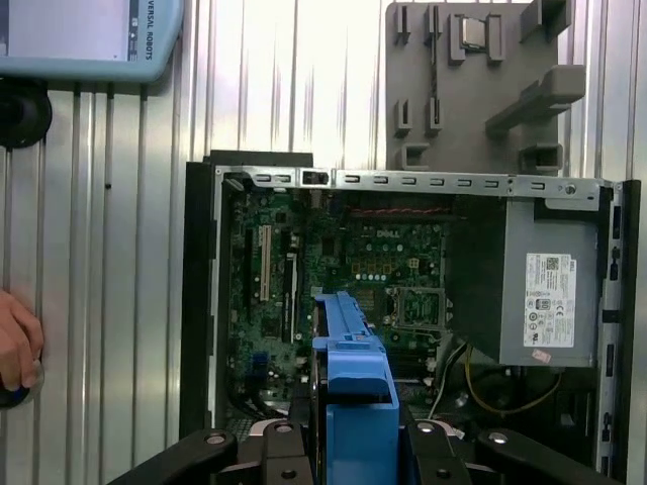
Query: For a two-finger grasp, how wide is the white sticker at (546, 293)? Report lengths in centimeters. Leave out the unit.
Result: 4.2
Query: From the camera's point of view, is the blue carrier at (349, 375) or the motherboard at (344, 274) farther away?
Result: motherboard
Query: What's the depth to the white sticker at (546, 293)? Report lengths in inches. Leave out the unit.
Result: 13.0
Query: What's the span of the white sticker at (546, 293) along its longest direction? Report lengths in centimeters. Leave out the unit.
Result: 7.7
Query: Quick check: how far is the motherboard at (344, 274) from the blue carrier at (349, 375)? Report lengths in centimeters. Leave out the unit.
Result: 35.1
